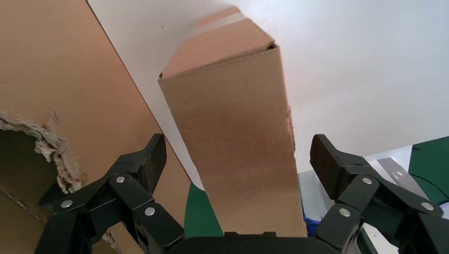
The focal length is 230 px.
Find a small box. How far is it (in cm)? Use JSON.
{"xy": [233, 133], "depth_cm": 10.8}
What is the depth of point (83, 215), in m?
0.091
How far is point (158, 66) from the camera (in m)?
0.312
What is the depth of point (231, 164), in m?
0.118
